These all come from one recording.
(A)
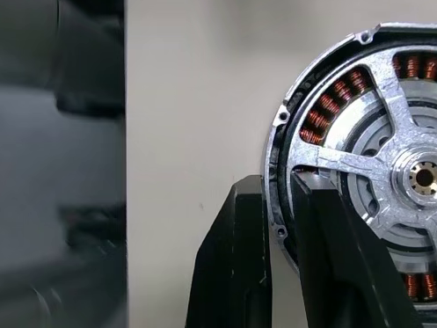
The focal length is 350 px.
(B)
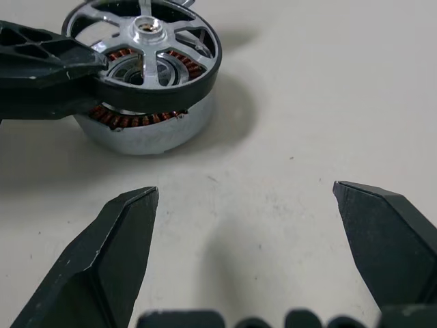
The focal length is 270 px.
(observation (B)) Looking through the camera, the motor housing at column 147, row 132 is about 145 millimeters away.
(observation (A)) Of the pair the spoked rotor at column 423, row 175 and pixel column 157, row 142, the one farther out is pixel column 157, row 142.
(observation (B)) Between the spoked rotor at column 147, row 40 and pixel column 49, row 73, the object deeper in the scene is the spoked rotor at column 147, row 40.
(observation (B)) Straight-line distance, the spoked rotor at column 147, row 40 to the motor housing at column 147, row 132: 48 millimeters.
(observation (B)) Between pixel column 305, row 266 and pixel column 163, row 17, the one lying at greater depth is pixel column 163, row 17.
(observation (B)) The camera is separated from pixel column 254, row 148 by 167 millimeters.
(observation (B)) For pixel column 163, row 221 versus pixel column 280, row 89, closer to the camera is pixel column 163, row 221.
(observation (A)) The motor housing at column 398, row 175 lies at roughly 101 millimeters from the camera.
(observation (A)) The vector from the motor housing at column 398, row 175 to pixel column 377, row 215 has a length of 14 millimeters.
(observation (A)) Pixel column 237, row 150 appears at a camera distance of 128 millimeters.
